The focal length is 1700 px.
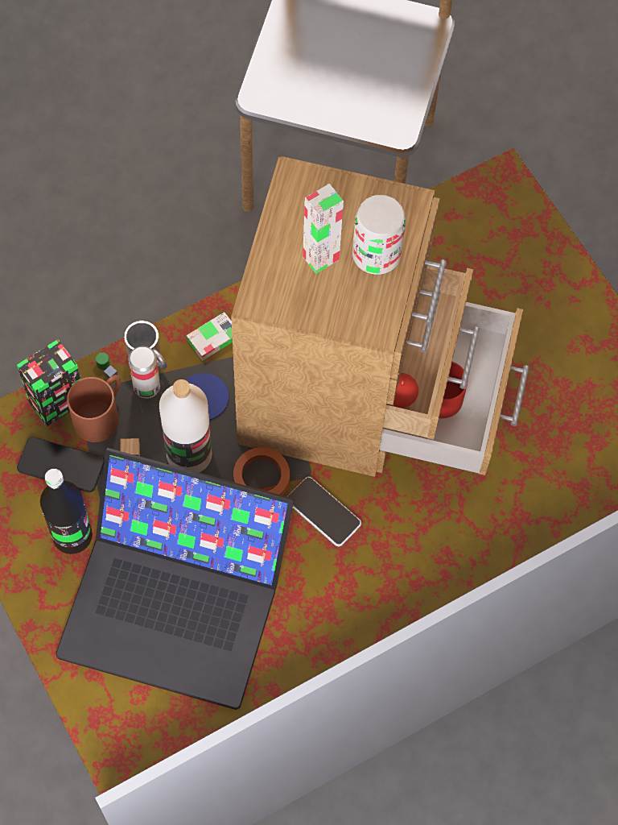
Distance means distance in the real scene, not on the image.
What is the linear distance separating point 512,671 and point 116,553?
1.071 m

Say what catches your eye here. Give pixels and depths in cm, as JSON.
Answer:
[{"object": "bottle", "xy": [186, 426], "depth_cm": 306.2}, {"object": "mug", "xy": [94, 408], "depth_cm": 332.4}]

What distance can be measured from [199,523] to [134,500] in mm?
126

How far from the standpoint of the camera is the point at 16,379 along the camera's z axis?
4.149 metres

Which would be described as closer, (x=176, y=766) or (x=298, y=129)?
(x=176, y=766)

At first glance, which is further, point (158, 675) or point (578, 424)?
point (578, 424)

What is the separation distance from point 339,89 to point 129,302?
760 mm

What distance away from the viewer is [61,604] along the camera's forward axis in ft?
10.396

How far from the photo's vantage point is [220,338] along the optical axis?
11.060 ft

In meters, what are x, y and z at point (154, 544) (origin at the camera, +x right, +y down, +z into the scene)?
(-0.290, 0.246, 3.180)

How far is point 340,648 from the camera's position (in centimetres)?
314.5

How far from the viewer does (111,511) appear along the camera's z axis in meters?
3.160

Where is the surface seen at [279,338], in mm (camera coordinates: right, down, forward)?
(-49, -123, 2833)

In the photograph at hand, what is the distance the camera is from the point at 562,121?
14.694 feet

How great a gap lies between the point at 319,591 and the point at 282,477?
23.2 cm

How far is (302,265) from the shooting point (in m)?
2.846

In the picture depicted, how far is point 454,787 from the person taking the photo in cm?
377.3

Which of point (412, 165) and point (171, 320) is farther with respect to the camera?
point (412, 165)
